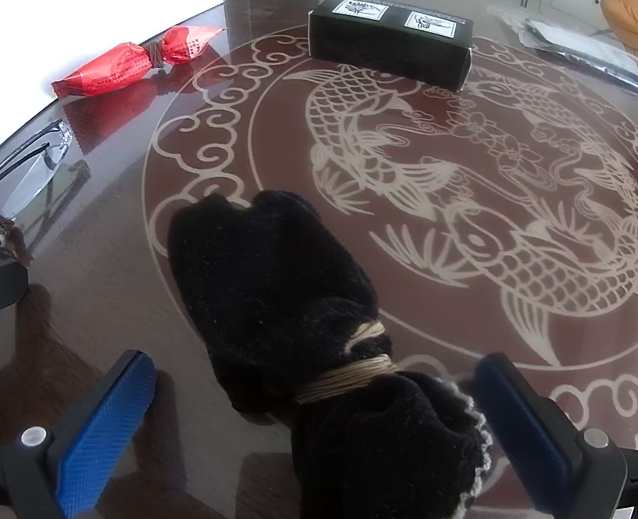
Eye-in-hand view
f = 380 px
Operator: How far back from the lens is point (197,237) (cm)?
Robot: 9.8 centimetres
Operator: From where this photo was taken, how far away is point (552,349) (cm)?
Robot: 12.0 centimetres
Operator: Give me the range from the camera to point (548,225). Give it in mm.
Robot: 153 millimetres
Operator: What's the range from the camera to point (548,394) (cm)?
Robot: 11.1 centimetres
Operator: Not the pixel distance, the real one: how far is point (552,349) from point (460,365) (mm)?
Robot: 40 millimetres
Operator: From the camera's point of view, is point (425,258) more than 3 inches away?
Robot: yes
